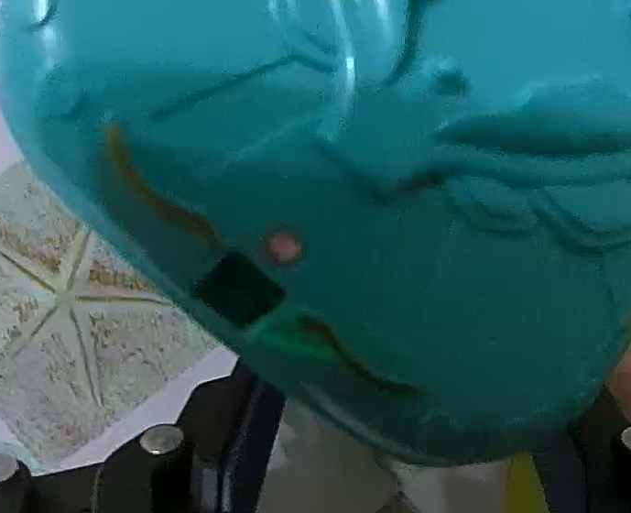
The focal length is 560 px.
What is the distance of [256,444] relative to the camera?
91 millimetres

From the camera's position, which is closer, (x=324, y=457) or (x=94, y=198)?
(x=94, y=198)

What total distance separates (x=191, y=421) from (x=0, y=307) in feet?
0.197

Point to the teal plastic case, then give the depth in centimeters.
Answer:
[360, 92], 4.4 centimeters

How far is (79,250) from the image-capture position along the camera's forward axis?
12.1 cm

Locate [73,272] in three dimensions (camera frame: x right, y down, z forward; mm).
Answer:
(-56, 5, 121)

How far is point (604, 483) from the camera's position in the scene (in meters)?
0.072

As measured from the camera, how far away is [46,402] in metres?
0.119

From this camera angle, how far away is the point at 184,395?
12.8 cm

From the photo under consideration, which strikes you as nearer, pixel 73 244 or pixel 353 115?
pixel 353 115

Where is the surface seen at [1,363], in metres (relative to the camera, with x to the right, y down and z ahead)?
(-0.074, 0.027, 0.116)

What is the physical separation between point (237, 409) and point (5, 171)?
7.7 centimetres

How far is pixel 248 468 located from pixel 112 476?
2.2 cm

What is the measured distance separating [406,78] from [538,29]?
15mm

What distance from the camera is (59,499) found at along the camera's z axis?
0.077 metres

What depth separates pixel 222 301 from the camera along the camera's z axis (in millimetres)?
49

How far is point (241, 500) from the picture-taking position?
8.0 centimetres

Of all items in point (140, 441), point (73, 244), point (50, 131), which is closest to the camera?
point (50, 131)
